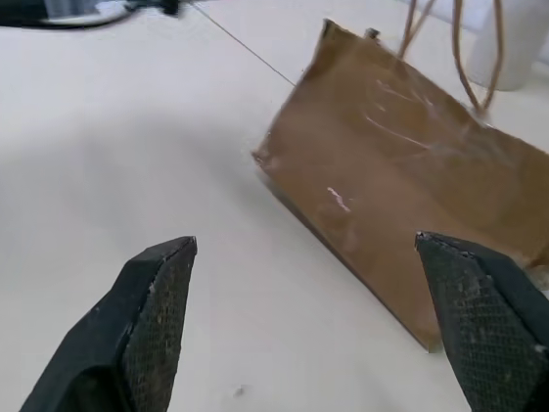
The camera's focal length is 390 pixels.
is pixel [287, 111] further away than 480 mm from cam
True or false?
false
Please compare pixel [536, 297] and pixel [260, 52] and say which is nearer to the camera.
pixel [536, 297]
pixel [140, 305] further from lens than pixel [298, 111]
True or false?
false
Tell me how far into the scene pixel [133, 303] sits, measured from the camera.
66 mm
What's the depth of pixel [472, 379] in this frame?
76 mm
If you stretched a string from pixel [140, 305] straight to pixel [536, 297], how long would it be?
68 mm
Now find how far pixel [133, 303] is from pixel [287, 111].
263 mm
